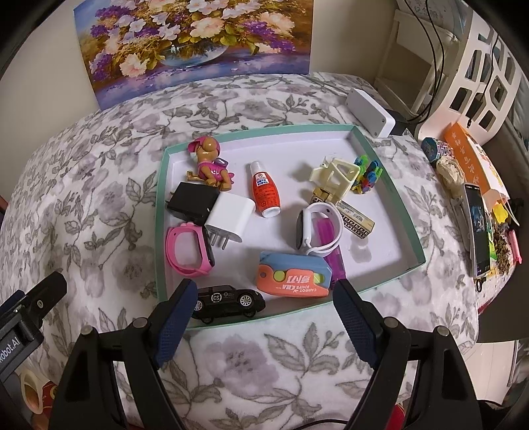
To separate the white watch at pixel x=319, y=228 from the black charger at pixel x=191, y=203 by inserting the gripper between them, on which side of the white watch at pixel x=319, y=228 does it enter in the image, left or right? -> Left
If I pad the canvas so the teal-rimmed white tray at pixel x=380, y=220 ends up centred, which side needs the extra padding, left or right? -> Right
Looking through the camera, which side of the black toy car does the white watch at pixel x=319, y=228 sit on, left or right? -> Right
